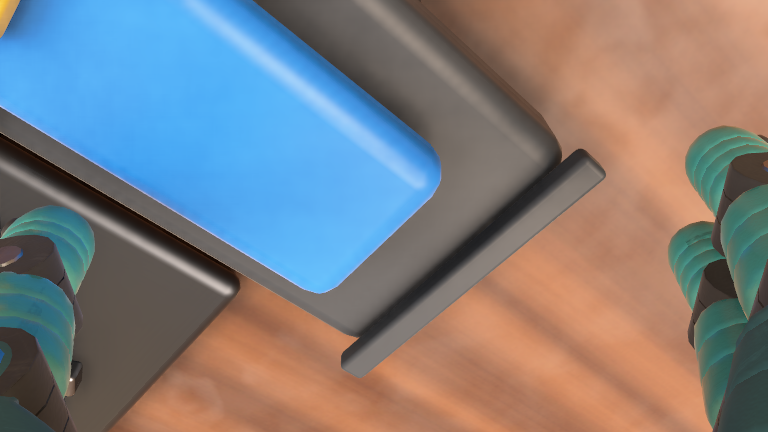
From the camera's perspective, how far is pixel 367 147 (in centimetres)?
13.1

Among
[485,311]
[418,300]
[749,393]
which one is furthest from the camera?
[485,311]

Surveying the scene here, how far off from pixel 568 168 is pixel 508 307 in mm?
94

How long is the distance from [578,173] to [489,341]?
0.113 metres

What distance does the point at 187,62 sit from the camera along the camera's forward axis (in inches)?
4.69

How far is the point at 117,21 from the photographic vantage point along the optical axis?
0.374 ft

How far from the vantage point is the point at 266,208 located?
0.140 metres

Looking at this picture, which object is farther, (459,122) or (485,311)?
(485,311)

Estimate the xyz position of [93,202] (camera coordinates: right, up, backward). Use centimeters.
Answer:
(-9.9, 0.5, -19.2)

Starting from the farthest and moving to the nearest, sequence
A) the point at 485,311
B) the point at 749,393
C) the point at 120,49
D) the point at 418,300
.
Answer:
the point at 485,311 > the point at 418,300 > the point at 120,49 > the point at 749,393

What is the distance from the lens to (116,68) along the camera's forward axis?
119mm

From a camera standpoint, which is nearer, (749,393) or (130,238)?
(749,393)

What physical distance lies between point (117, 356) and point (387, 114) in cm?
16.4

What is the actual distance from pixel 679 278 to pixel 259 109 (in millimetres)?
101

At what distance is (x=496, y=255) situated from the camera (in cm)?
16.8

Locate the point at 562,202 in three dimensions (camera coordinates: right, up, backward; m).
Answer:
(0.050, 0.004, -0.159)

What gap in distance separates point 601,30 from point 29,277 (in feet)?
0.535

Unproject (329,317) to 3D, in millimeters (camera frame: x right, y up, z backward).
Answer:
(-19, -35, -192)

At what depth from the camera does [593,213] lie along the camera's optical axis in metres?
0.209

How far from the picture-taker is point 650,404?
0.271 metres

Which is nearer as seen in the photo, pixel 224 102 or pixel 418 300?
pixel 224 102

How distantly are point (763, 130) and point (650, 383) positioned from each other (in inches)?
5.07

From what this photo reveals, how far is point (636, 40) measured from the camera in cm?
17.4
